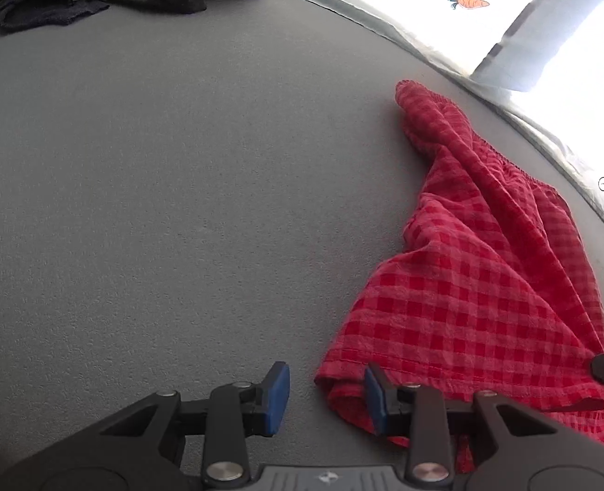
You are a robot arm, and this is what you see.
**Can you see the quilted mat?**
no

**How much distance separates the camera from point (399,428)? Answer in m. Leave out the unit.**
0.090

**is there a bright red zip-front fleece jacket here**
no

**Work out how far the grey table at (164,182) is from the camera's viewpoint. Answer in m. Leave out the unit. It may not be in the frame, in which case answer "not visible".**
0.221

